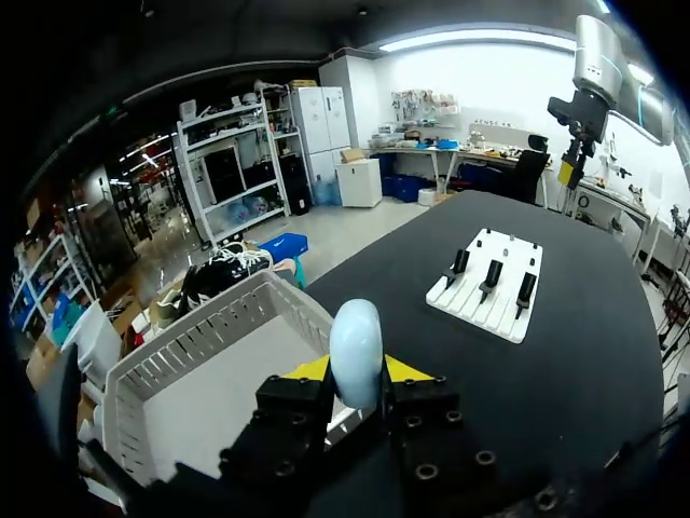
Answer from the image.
1. For my depth test, please say which of the slatted walls seen at [217, 325] and pixel [262, 299] is the farther object.
1. pixel [262, 299] 2. the slatted walls seen at [217, 325]
1
2. For my depth test, please say which of pixel [328, 144] and pixel [290, 313] is the farther object.
1. pixel [290, 313] 2. pixel [328, 144]
2
3. For my depth test, please say which of pixel [322, 351] and pixel [290, 167] is the farther object.
1. pixel [290, 167] 2. pixel [322, 351]
1
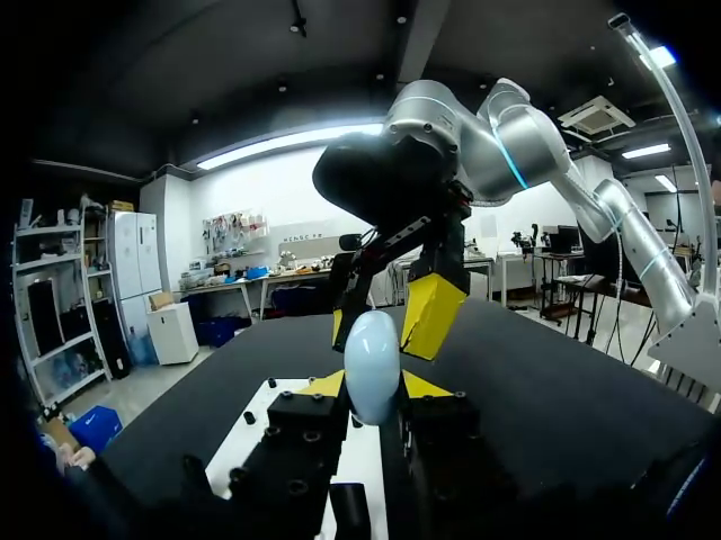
4. For my depth test, please say which of the earbud case seen at [372, 360] and pixel [219, 313] is the farther object.
1. pixel [219, 313] 2. the earbud case seen at [372, 360]
1
5. For my depth test, please say which of pixel [309, 359] and pixel [454, 153] is the farther object.
1. pixel [309, 359] 2. pixel [454, 153]
1
6. For my depth test, please say which of pixel [522, 170] and pixel [508, 244] is the farther object.
1. pixel [508, 244] 2. pixel [522, 170]
1
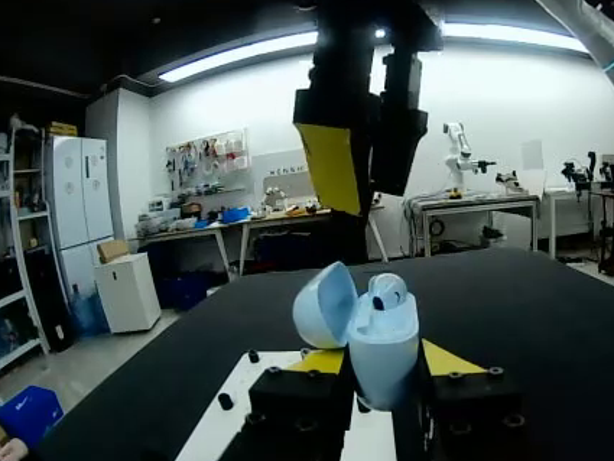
7. For my depth test, please say which of the pale blue case seen at [380, 344] and pixel [201, 171] is the farther object.
1. pixel [201, 171] 2. the pale blue case seen at [380, 344]
1
8. For my depth test, please say which of the earbud seen at [389, 288] and pixel [231, 109] is the farther object.
1. the earbud seen at [389, 288] 2. pixel [231, 109]
2
9. For my depth test, please say which of pixel [467, 393] and pixel [331, 143] is the farther object.
1. pixel [331, 143] 2. pixel [467, 393]
1
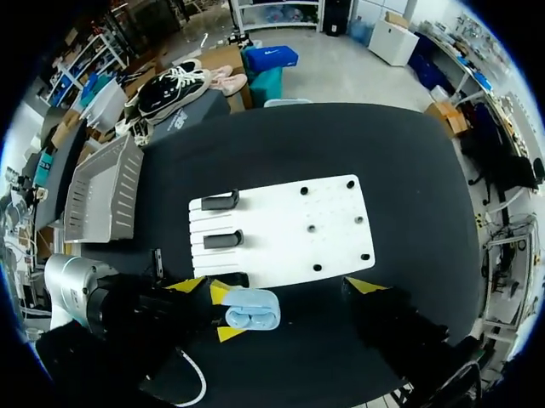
10. For my depth test, please say which of pixel [149, 157] and the case seen at [253, 308] is the farther object.
1. the case seen at [253, 308] 2. pixel [149, 157]
2
11. For my depth test, please say which of pixel [321, 90] and pixel [312, 251] is the farther object.
1. pixel [312, 251] 2. pixel [321, 90]
2
12. For my depth test, please say which of pixel [312, 268] and pixel [329, 76] is the farther object.
1. pixel [329, 76] 2. pixel [312, 268]
1
